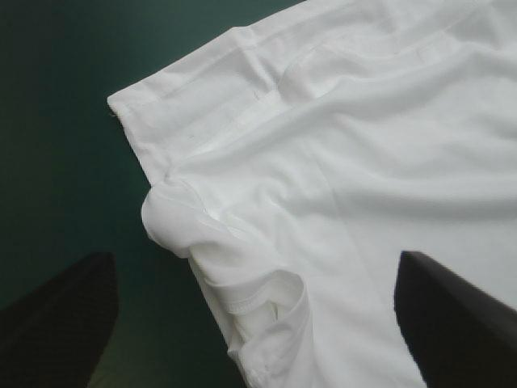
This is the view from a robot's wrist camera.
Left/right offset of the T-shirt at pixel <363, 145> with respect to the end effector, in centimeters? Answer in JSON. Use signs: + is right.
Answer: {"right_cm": 9.1}
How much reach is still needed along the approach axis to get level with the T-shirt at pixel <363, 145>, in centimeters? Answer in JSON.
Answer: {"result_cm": 21.9}
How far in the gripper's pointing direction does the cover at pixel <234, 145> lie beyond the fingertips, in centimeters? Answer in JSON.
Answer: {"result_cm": 22.1}
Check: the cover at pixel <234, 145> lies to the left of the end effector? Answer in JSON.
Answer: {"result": true}
